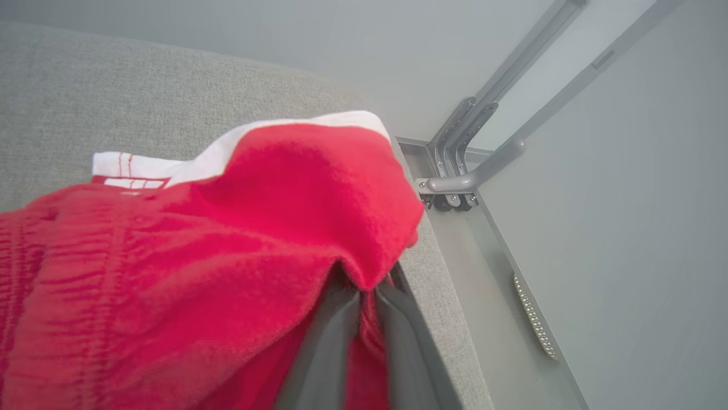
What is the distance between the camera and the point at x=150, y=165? about 6.2 in
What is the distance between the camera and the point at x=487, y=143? about 31.5 in
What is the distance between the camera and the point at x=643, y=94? about 15.7 in
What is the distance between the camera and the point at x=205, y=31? about 17.0 in
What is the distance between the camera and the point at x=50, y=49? about 7.4 in
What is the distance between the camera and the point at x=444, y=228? about 28.2 in
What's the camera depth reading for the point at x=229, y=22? about 16.9 in
